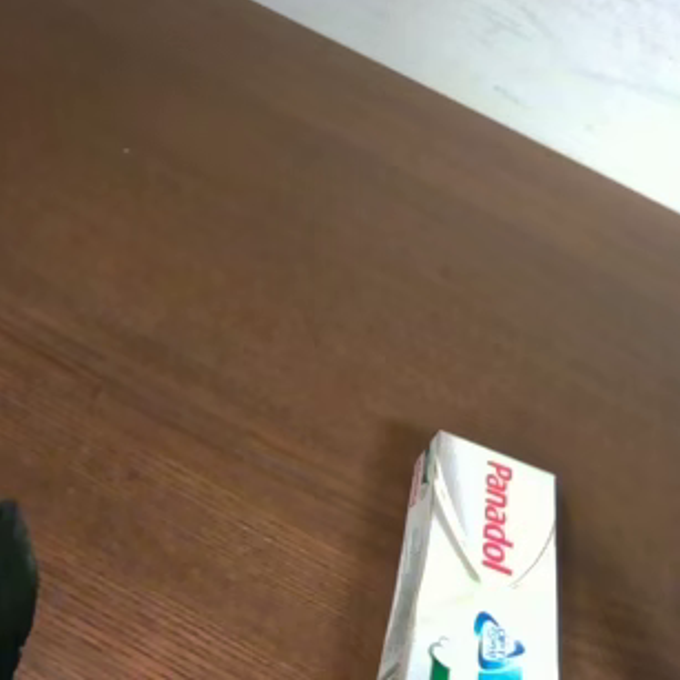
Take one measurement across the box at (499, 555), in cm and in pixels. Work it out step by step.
True span ≈ 5.4 cm
Edges: (402, 555), (554, 555)
Span in pixels = 554 - 402 = 152 px
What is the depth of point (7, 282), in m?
0.296
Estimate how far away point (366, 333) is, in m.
0.351
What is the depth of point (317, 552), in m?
0.255
